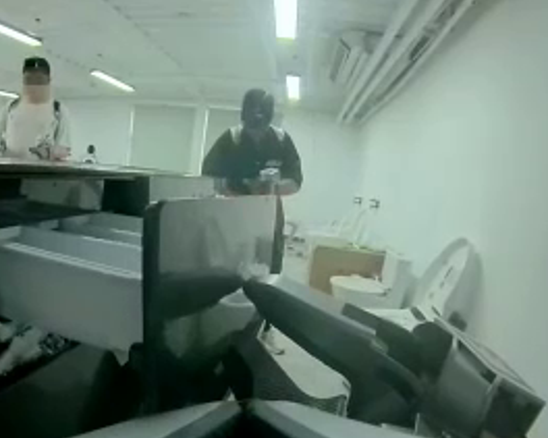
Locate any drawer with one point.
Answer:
67,272
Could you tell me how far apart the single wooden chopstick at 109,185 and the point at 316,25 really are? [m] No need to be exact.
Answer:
Not in view
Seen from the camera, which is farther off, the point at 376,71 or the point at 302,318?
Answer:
The point at 376,71
